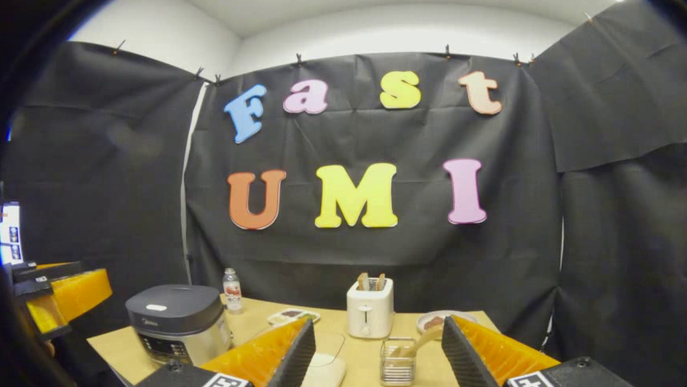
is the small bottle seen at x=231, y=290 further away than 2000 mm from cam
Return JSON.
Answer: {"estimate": false}
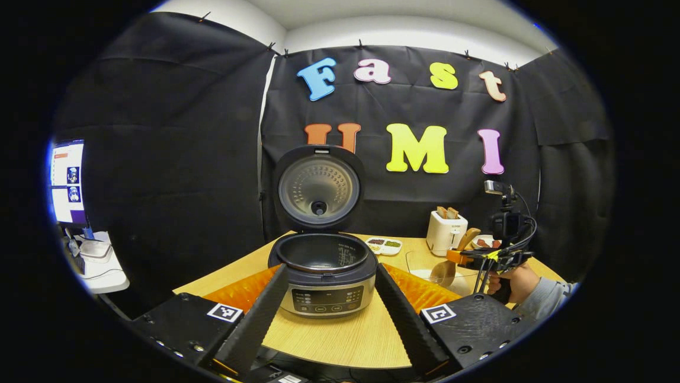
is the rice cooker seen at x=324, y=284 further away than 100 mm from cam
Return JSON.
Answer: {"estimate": true}
